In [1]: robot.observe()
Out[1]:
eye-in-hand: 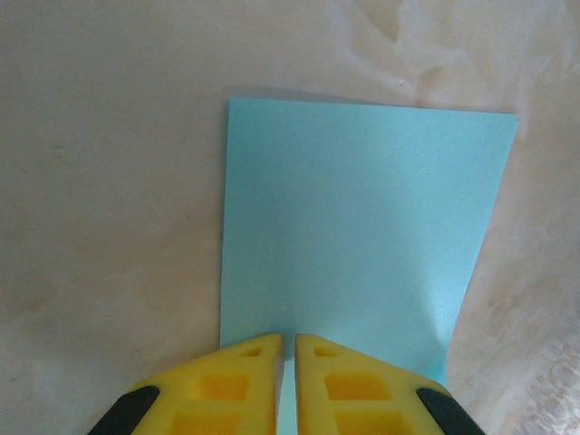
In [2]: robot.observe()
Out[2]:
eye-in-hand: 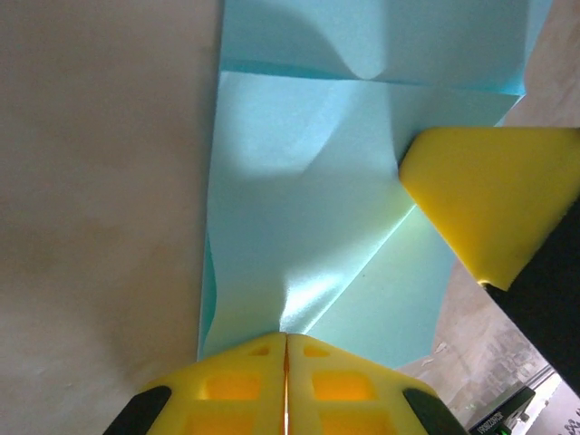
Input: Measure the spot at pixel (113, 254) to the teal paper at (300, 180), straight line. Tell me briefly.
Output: That's roughly 3.9 cm.
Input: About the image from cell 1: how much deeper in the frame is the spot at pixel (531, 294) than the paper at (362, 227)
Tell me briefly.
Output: by 7.7 cm
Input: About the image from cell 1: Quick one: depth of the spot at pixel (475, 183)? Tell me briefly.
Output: That's 11.2 cm.
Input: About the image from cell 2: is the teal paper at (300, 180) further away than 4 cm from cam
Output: Yes.
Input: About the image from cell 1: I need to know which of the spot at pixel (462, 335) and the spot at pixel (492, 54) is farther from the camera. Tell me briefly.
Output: The spot at pixel (462, 335) is more distant.
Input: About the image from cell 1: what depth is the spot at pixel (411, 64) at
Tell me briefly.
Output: It's roughly 8.2 cm from the lens.
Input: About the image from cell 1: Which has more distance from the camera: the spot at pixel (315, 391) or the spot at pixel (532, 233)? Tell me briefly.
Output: The spot at pixel (532, 233) is farther.
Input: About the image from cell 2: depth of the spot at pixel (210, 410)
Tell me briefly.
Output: The camera is 5.8 cm from the spot at pixel (210, 410).
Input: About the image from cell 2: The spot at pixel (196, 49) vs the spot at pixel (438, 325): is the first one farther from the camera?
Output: No.
